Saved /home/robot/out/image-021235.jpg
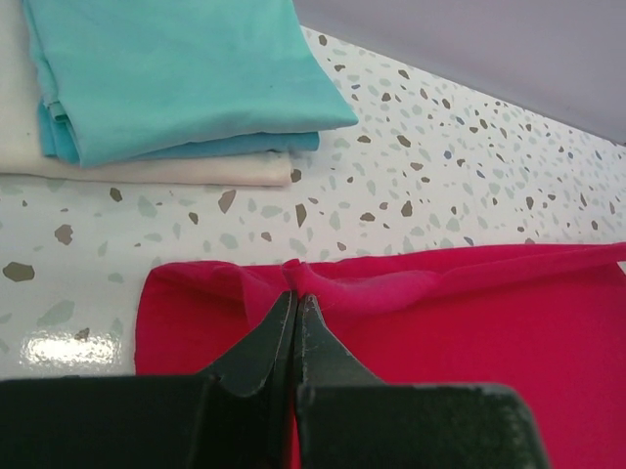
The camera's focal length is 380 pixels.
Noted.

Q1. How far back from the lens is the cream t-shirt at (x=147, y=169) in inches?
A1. 12.4 in

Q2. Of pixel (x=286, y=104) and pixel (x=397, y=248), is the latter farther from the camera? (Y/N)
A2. Y

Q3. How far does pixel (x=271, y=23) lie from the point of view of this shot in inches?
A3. 15.2 in

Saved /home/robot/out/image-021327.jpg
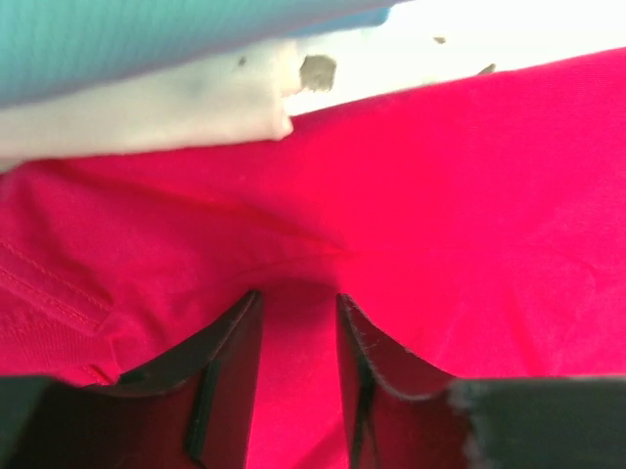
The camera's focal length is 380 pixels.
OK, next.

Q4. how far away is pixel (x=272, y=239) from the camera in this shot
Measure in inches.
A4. 5.6 in

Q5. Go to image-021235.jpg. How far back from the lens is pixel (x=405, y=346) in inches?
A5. 14.6 in

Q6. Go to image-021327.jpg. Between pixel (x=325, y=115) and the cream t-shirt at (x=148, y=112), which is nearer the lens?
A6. the cream t-shirt at (x=148, y=112)

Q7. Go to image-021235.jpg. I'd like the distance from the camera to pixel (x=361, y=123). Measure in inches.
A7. 18.6 in

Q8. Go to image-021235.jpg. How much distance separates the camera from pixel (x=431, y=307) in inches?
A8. 15.8 in

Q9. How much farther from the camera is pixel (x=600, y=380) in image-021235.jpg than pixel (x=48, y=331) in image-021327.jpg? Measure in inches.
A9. 12.6 in

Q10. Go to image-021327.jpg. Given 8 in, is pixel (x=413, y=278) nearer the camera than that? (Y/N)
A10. Y

